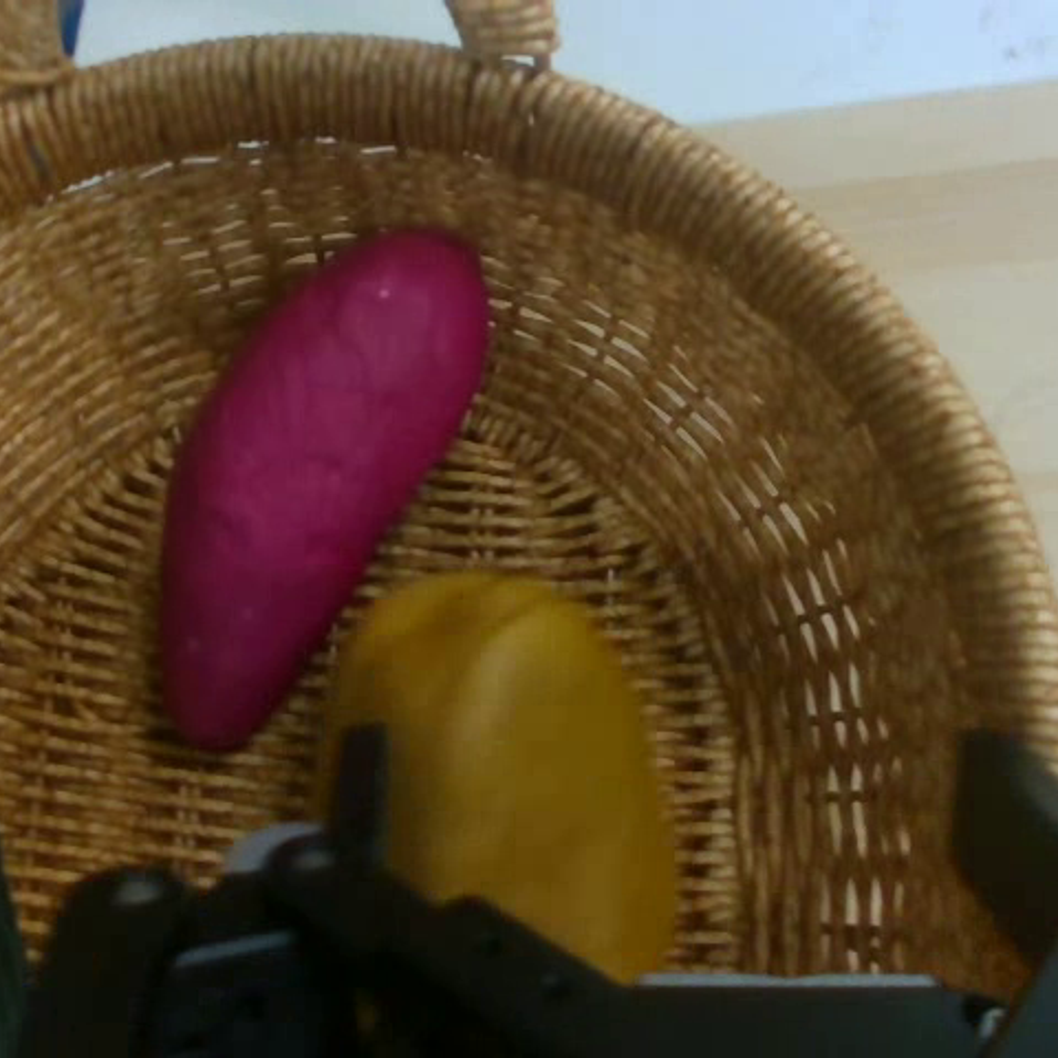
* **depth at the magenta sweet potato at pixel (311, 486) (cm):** 24.8
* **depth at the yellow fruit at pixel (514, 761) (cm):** 21.7
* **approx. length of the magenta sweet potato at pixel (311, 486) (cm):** 10.4
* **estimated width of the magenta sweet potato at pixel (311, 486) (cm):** 4.4
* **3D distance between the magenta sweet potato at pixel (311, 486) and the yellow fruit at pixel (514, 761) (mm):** 66
